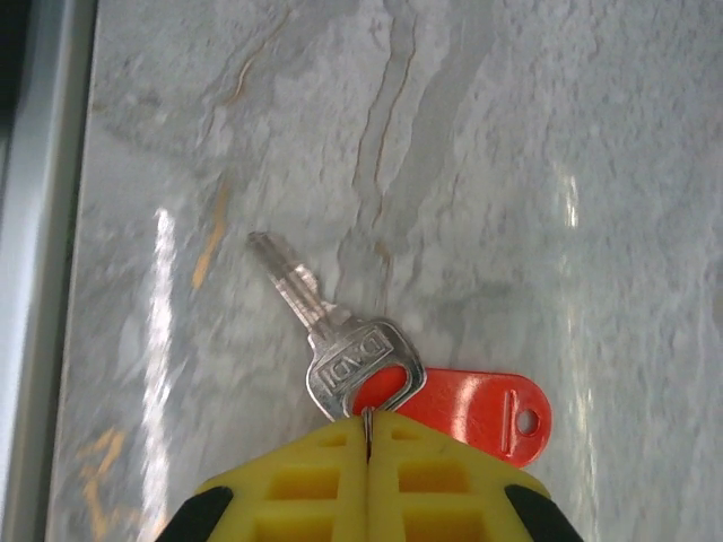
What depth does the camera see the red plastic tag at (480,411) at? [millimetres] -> 105 millimetres
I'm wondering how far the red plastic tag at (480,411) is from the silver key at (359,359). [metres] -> 0.031 metres
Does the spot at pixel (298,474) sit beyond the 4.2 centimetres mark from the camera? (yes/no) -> yes
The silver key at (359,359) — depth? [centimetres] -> 10.4 centimetres
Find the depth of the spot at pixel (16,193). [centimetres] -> 10.4 centimetres
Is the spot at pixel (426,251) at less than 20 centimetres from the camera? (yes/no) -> yes
